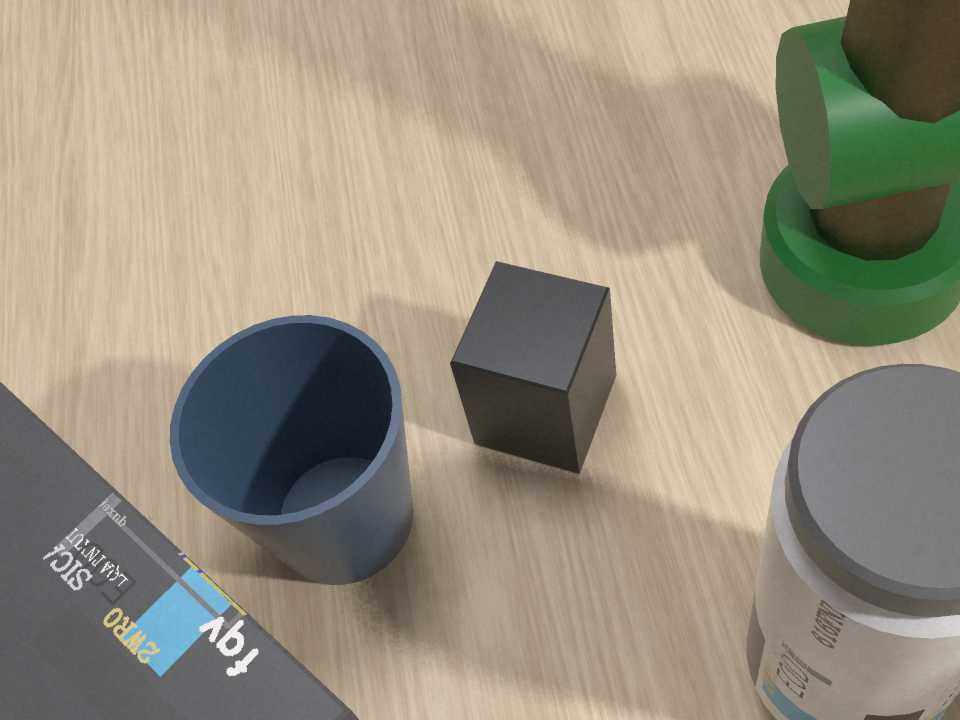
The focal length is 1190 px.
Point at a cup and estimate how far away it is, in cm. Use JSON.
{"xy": [300, 445], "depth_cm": 44.1}
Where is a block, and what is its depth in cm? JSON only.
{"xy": [536, 365], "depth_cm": 39.6}
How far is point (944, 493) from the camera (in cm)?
26.9
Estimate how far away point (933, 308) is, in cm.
43.3
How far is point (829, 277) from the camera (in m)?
0.429
